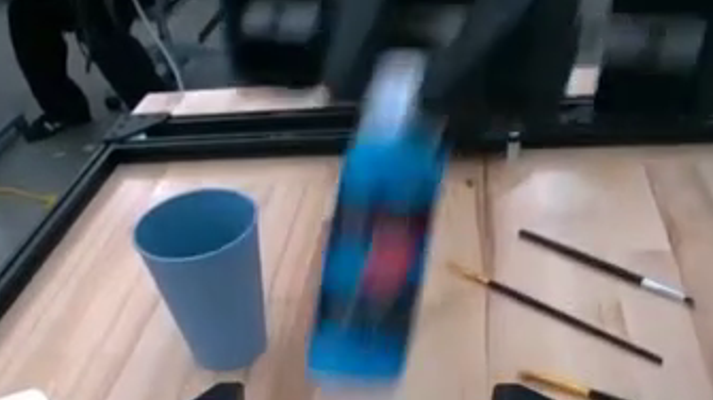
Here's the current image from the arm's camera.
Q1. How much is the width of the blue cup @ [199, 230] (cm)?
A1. approx. 6.8 centimeters

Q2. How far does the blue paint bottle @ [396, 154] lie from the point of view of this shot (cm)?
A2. approx. 20.4 centimeters

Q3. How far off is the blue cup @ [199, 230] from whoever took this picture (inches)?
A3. approx. 18.5 inches

